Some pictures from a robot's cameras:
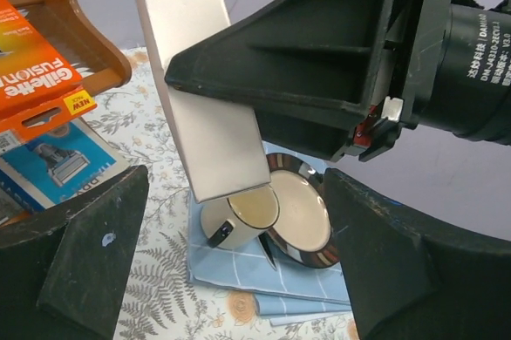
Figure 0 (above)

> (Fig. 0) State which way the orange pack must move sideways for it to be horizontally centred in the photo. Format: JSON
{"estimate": "right"}
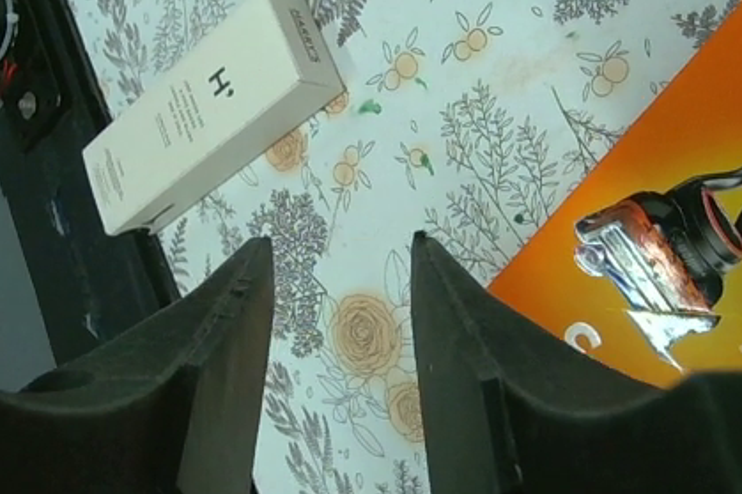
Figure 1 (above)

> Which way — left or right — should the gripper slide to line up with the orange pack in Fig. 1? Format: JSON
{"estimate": "right"}
